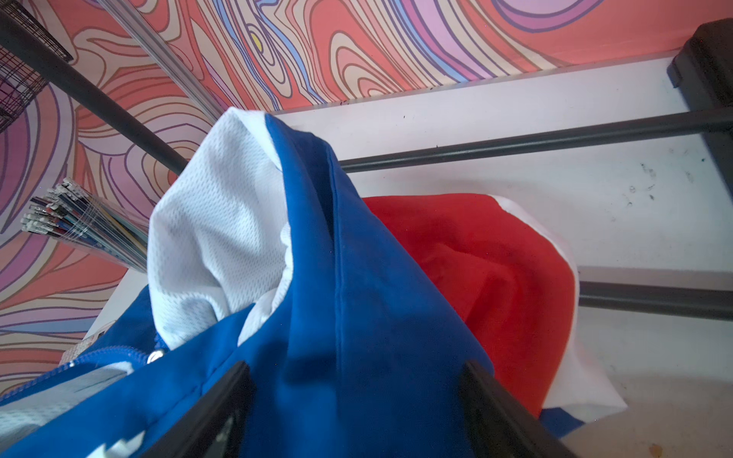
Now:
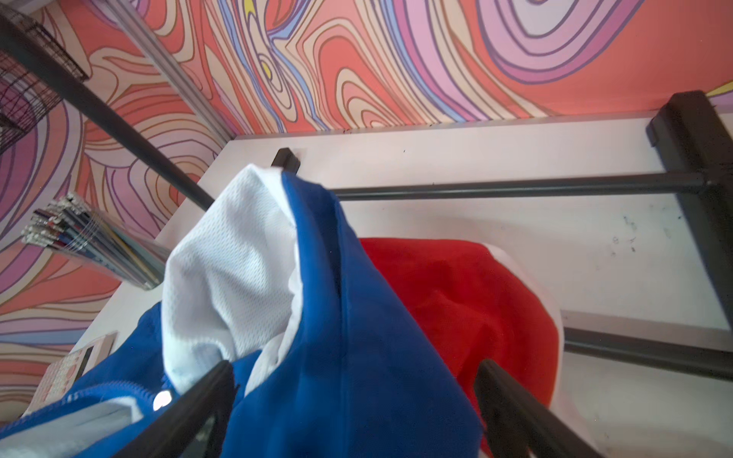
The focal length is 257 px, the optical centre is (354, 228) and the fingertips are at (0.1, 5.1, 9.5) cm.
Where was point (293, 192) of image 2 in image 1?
[279, 134]
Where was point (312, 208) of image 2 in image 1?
[302, 154]
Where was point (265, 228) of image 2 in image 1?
[256, 183]
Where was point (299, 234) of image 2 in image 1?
[286, 178]
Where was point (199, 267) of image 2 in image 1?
[186, 225]
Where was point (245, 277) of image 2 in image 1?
[237, 236]
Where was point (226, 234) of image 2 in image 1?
[212, 187]
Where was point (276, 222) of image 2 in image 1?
[267, 177]
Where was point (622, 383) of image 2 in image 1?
[641, 333]
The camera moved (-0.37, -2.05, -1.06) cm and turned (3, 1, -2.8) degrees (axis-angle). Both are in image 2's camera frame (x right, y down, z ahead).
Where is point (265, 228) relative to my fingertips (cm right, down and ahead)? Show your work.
Same point in image 1: (256, 183)
Lens distortion: small
With the camera's turn undone = (256, 183) rotated by (-3, -1, 2.8) degrees = (254, 192)
Parallax in y = 192 - 228 = -36 px
Pixels from centre = 192 - 228 = -36 px
Depth = (focal length · move down - pixels from centre · move ahead) / parallax = (257 · (-2.05) - (-36) · (-1.06)) / (-36) = (-526.85 - 38.16) / (-36) = -565.01 / (-36) = 15.7 cm
Right of the camera = (x - centre x) · depth / focal length = (265 - 354) · 15.7 / 257 = -5.4 cm
Down from the camera = (y - centre y) · depth / focal length = (228 - 228) · 15.7 / 257 = 0.0 cm
Offset = (right, down, depth) - fingertips = (-5.4, 0.0, 15.7) - (0.1, 5.1, 9.5) = (-5.5, -5.1, 6.2) cm
Between the fingers? no
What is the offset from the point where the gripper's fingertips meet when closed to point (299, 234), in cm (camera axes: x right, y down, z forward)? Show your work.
Same point in image 1: (286, 178)
Lens distortion: small
With the camera's turn undone = (286, 178) rotated by (-3, -1, 2.8) degrees = (284, 188)
Parallax in y = 188 - 234 = -46 px
Pixels from centre = 188 - 228 = -40 px
Depth = (focal length · move down - pixels from centre · move ahead) / parallax = (257 · (-2.05) - (-40) · (-1.06)) / (-46) = (-526.85 - 42.4) / (-46) = -569.25 / (-46) = 12.4 cm
Right of the camera = (x - centre x) · depth / focal length = (299 - 354) · 12.4 / 257 = -2.7 cm
Down from the camera = (y - centre y) · depth / focal length = (234 - 228) · 12.4 / 257 = 0.3 cm
Offset = (right, down, depth) - fingertips = (-2.7, 0.3, 12.4) - (0.1, 5.1, 9.5) = (-2.8, -4.8, 2.9) cm
Between the fingers? no
